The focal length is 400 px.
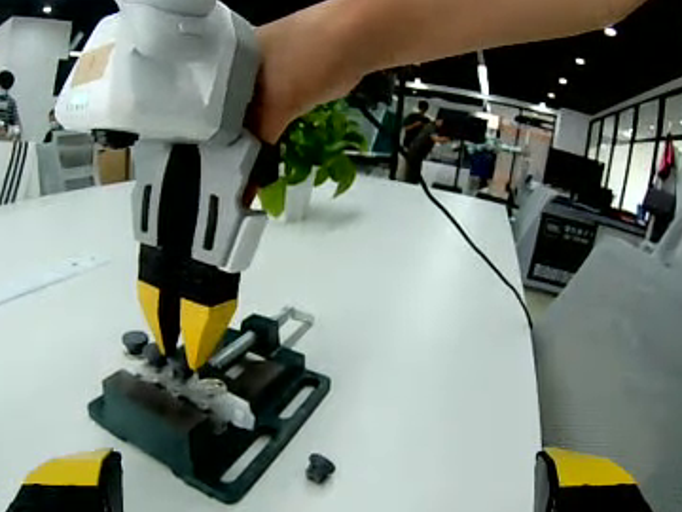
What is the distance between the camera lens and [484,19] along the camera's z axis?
16.9cm

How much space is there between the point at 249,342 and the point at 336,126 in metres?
0.63

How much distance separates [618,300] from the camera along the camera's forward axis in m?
0.35

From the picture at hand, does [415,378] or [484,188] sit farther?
[484,188]

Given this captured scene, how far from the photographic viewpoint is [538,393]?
1.246ft

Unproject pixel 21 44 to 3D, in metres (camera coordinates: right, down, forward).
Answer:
(-4.358, -3.097, 3.677)

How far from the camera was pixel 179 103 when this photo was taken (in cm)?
13.6

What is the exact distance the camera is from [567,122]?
19.356ft

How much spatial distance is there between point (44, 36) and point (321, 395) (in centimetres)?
650.3

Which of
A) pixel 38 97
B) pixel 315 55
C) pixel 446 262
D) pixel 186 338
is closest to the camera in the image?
pixel 315 55

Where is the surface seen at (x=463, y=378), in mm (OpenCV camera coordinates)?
(121, 118, 368)

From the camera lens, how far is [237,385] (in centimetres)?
26.7

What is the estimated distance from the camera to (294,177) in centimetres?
82.4

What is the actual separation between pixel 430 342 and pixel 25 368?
1.365ft

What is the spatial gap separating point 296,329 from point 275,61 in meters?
0.30

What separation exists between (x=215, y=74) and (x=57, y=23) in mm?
6616

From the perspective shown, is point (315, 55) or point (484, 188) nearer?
point (315, 55)

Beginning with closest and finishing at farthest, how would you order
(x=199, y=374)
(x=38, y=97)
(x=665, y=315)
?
(x=199, y=374) → (x=665, y=315) → (x=38, y=97)

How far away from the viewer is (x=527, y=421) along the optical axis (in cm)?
30.8

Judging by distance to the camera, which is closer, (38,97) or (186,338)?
(186,338)

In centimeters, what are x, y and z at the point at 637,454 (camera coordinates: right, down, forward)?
(22.0, 13.7, 20.6)

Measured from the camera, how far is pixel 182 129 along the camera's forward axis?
146mm

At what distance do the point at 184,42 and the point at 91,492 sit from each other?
145mm
